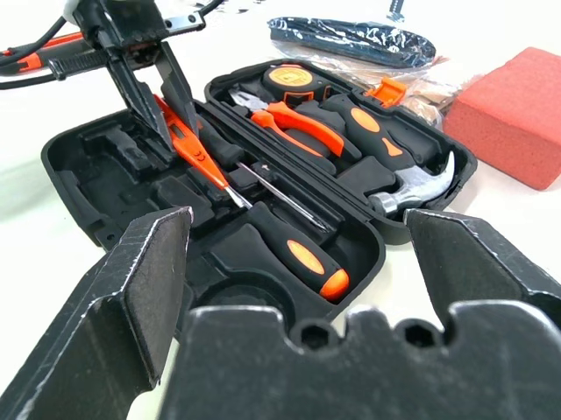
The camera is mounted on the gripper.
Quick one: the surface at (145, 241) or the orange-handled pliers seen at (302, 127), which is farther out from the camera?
the orange-handled pliers seen at (302, 127)
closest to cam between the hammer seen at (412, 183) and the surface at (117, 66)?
the surface at (117, 66)
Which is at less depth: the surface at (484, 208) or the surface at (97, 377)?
the surface at (97, 377)
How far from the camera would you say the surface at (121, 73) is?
23.1 cm
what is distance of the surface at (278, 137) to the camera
28.4 cm
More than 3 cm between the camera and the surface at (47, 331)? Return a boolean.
true
